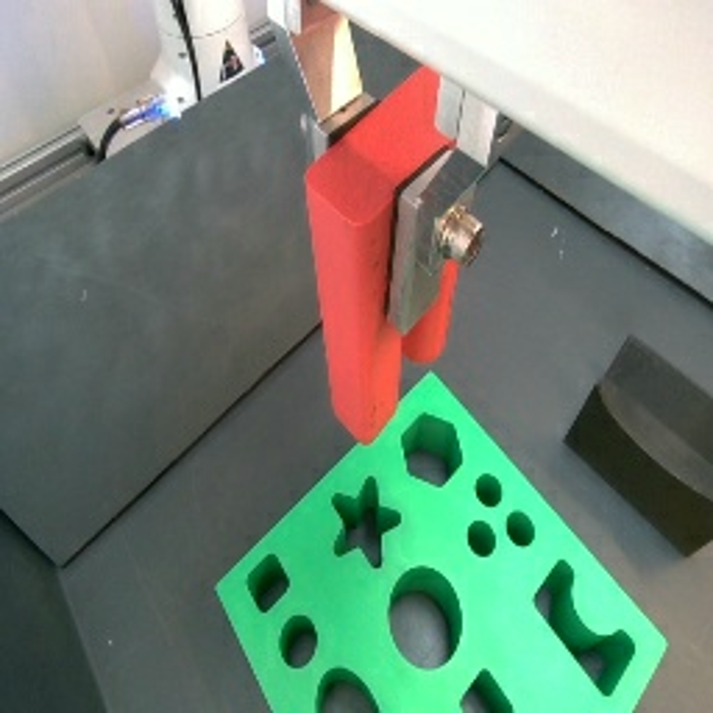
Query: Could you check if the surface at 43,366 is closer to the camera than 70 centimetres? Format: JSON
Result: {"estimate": true}
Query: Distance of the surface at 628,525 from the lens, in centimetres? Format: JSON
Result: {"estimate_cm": 38.8}
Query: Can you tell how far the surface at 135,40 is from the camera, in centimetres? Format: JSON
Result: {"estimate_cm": 70.6}
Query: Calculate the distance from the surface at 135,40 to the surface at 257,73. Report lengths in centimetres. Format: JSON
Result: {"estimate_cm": 39.6}
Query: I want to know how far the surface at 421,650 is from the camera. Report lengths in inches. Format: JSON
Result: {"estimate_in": 13.5}
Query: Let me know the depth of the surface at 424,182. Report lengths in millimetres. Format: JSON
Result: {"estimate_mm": 117}
